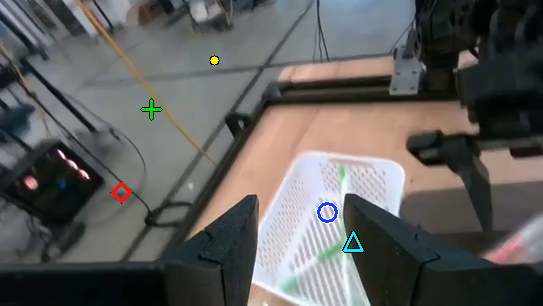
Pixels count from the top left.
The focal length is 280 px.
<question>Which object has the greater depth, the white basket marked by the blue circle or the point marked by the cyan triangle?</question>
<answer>The white basket marked by the blue circle</answer>
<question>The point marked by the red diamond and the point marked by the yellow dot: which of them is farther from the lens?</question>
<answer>The point marked by the yellow dot</answer>
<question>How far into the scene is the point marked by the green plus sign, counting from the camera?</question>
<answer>Approximately 2.97 m</answer>
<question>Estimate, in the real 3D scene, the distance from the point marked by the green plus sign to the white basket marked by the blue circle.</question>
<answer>Approximately 2.98 m</answer>
